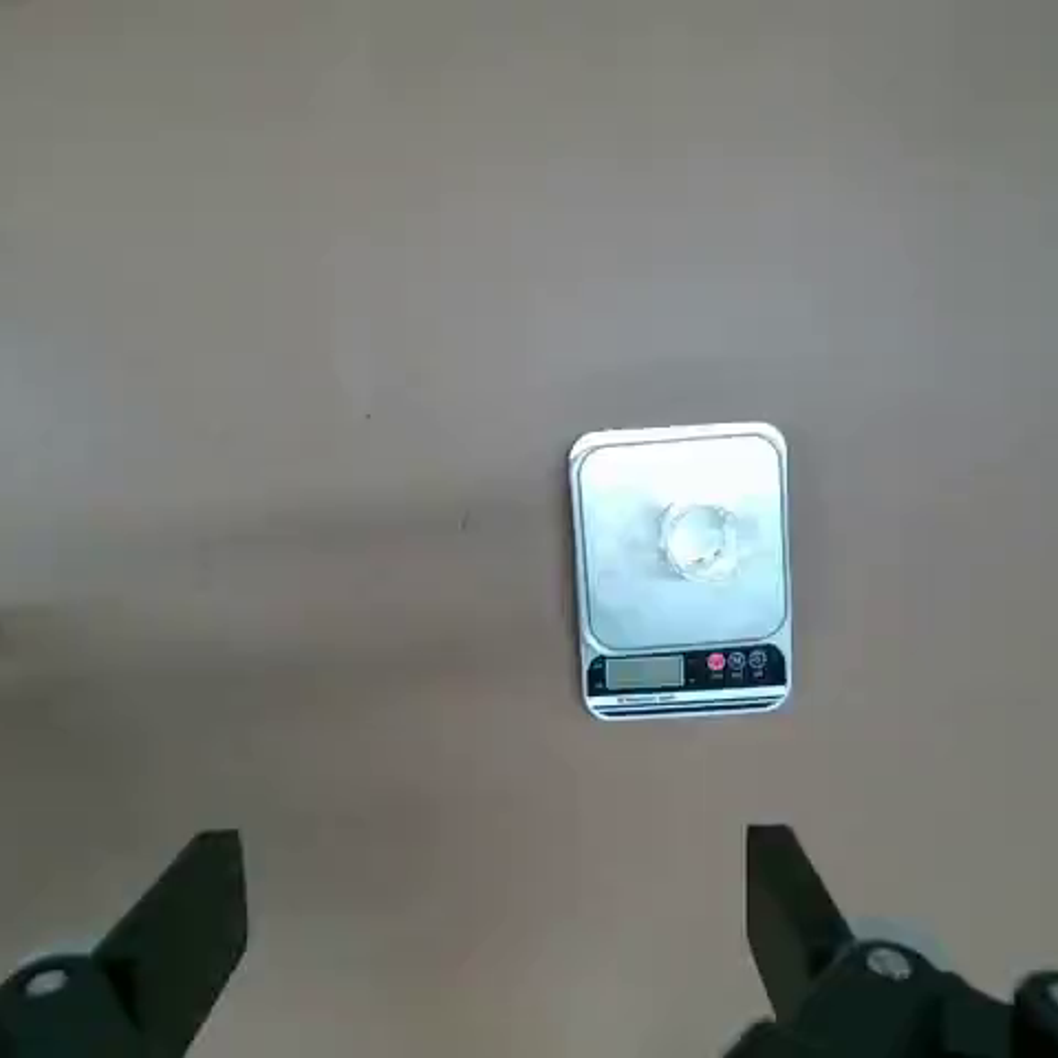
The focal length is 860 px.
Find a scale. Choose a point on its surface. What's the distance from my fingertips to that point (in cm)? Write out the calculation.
Where the fingertips would meet: pixel (502, 832), depth: about 15.6 cm
Scale: pixel (682, 505), depth: about 56.8 cm
Ahead = object depth - fingertip depth = 56.8 - 15.6 = 41.2 cm
Right of the fingertips: about 9.7 cm
Down from the fingertips: about -7.3 cm
Total distance = sqrt(ahead^2 + right^2 + down^2) = sqrt(41.2^2 + 9.7^2 + (-7.3)^2) = 43.0 cm
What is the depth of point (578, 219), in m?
0.57
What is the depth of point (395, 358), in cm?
58.8
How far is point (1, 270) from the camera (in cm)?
58.3
